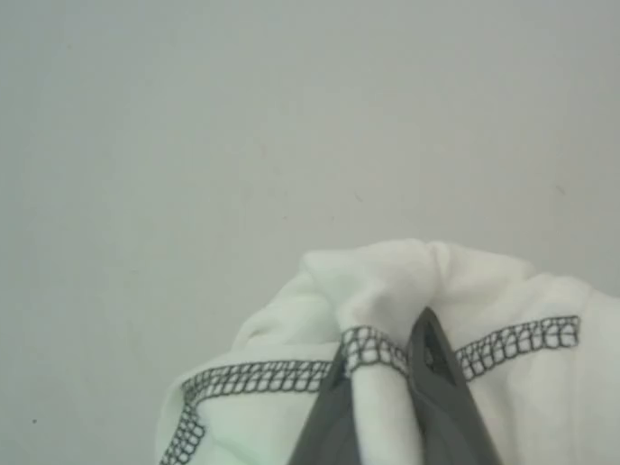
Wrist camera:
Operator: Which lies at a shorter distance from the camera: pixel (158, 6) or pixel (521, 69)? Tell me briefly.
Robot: Pixel (521, 69) is closest.
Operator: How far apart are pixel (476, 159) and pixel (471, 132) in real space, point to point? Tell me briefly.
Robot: About 0.026 meters apart.
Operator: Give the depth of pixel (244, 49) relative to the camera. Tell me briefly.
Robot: Depth: 0.434 meters.
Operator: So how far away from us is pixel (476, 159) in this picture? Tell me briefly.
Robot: It's 0.394 meters away.
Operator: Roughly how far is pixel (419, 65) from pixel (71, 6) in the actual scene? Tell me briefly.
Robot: Straight line: 0.303 meters.
